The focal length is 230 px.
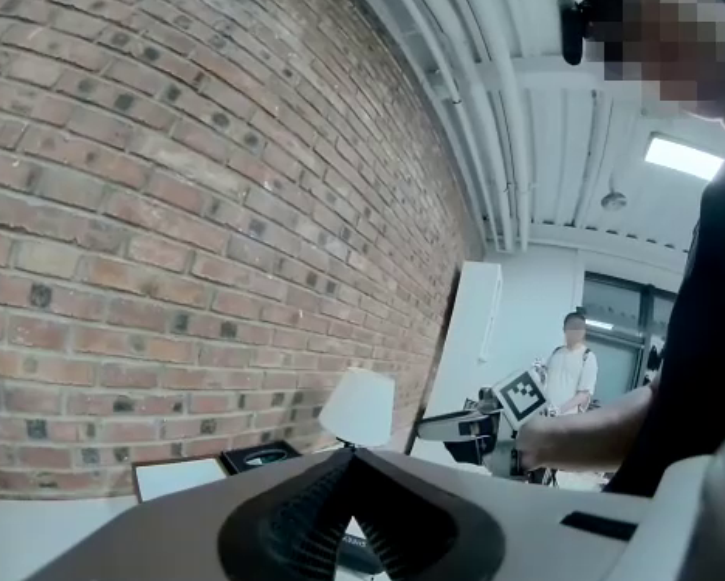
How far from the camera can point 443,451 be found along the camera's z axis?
131.3 centimetres

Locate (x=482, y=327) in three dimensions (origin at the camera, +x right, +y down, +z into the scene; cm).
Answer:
(82.4, 23.6, 149.7)

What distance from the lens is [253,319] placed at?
0.516 metres

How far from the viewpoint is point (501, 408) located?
0.875ft

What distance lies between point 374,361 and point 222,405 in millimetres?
652

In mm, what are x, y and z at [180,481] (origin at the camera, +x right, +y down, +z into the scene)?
(-373, 376, 296)

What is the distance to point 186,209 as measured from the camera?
379 mm

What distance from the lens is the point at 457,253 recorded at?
1785mm

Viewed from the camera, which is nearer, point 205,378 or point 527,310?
point 205,378

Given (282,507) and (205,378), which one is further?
(205,378)

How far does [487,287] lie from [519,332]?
116.7cm

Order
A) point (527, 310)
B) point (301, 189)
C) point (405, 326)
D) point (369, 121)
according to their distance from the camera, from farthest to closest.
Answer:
point (527, 310)
point (405, 326)
point (369, 121)
point (301, 189)

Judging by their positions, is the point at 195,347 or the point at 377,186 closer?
the point at 195,347

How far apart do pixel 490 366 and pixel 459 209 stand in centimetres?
163.8

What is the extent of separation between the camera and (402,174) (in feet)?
3.260

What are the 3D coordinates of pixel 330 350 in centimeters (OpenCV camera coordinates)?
(-10.5, 19.9, 74.7)

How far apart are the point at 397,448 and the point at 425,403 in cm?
43.9

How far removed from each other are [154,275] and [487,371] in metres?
2.723

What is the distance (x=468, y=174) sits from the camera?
1781 mm

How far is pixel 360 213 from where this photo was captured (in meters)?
0.798

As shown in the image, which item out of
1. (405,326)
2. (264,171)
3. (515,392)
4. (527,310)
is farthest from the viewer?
(527,310)

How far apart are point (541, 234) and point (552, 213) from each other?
0.297 m

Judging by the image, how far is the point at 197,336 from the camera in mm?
410
